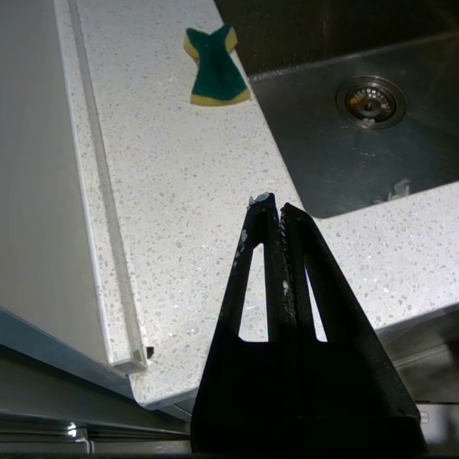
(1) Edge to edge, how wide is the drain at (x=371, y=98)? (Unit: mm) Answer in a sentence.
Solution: For the drain at (x=371, y=98), the width is 118 millimeters.
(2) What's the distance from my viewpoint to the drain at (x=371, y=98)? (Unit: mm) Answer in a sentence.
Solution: From the viewpoint of this photo, the drain at (x=371, y=98) is 732 millimeters away.
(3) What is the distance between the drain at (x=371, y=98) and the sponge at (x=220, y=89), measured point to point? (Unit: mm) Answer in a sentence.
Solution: The straight-line distance between the drain at (x=371, y=98) and the sponge at (x=220, y=89) is 413 millimeters.
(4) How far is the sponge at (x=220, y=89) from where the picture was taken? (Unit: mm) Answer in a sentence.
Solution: The depth of the sponge at (x=220, y=89) is 411 millimeters.
